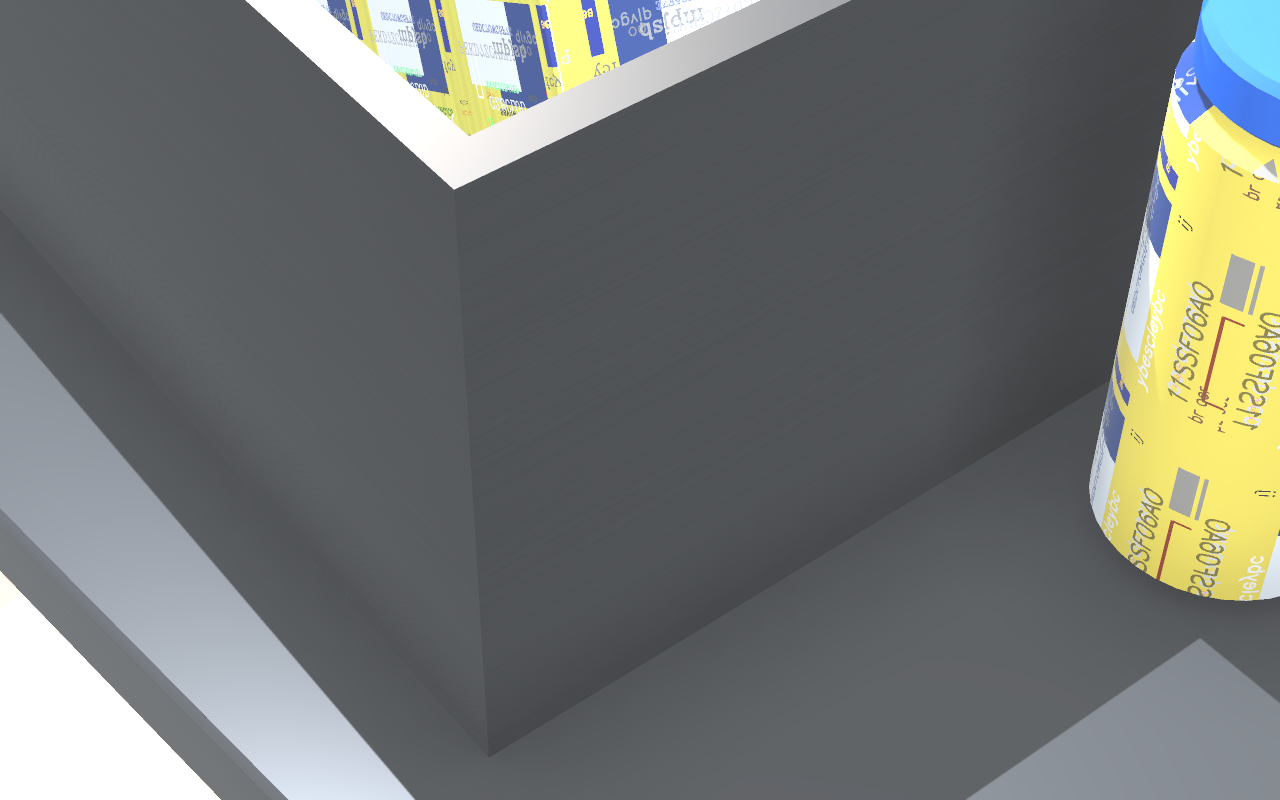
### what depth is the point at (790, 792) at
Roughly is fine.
In this image, the depth of the point at (790, 792) is roughly 54 centimetres.

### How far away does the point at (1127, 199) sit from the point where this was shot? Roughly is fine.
Looking through the camera, the point at (1127, 199) is about 58 centimetres away.

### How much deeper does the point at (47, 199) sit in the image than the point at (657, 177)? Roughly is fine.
From the camera, the point at (47, 199) is more distant than the point at (657, 177) by 18 centimetres.

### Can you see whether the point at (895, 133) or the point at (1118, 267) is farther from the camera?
As for the point at (895, 133) and the point at (1118, 267), the farther away is the point at (1118, 267).

